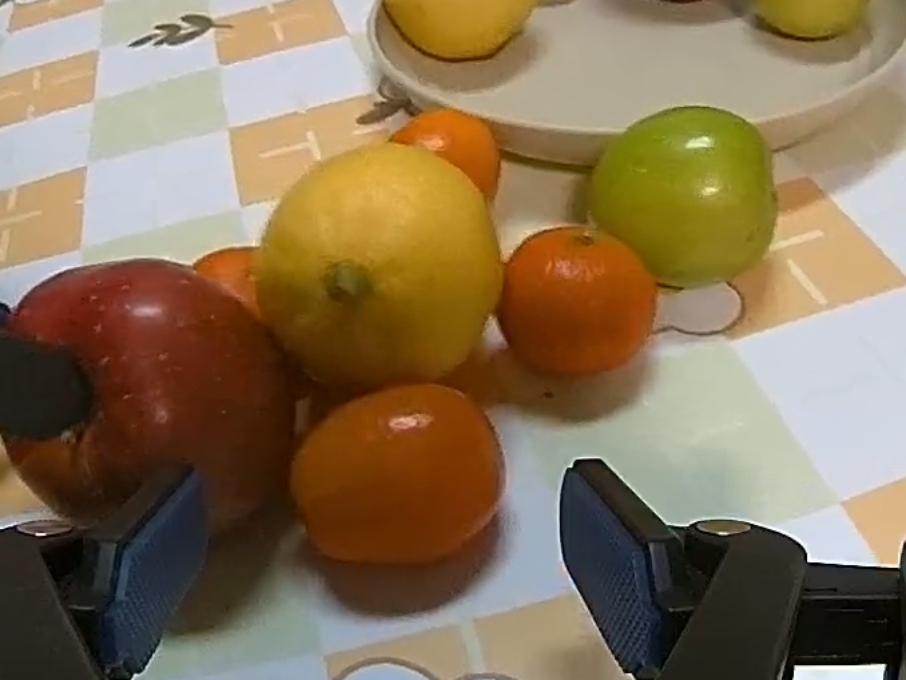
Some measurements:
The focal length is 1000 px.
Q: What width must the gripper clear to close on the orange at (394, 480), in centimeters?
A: About 4.1 centimeters across.
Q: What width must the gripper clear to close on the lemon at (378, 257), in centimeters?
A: About 5.0 centimeters across.
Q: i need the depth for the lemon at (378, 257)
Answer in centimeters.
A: The depth is 19.0 centimeters.
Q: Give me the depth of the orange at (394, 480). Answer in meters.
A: Roughly 0.184 meters.
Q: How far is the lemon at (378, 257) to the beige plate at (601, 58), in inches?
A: Estimated: 7.5 inches.
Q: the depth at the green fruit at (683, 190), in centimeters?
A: 22.4 centimeters or so.
